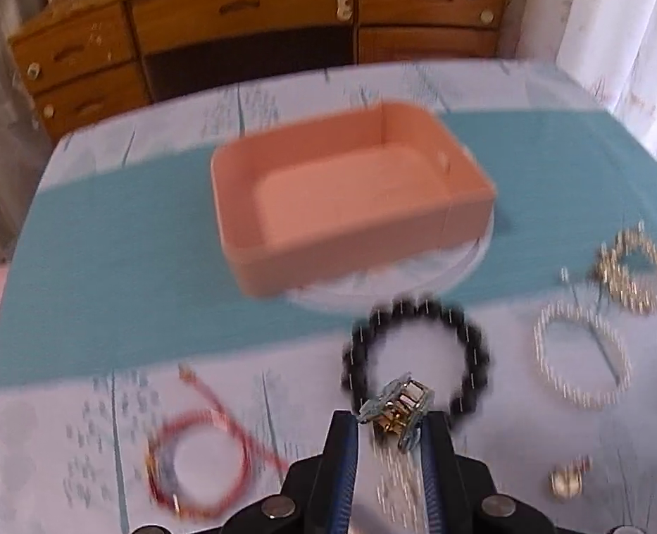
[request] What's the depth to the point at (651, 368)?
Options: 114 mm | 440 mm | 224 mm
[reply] 224 mm
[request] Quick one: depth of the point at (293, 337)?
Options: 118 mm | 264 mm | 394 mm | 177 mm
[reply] 264 mm
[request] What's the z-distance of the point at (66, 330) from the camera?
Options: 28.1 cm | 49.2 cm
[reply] 28.1 cm
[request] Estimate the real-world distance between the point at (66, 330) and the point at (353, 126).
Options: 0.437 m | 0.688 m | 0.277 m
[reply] 0.277 m
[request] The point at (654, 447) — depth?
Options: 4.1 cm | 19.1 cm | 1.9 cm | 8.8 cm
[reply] 19.1 cm
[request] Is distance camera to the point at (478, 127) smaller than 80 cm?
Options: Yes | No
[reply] Yes
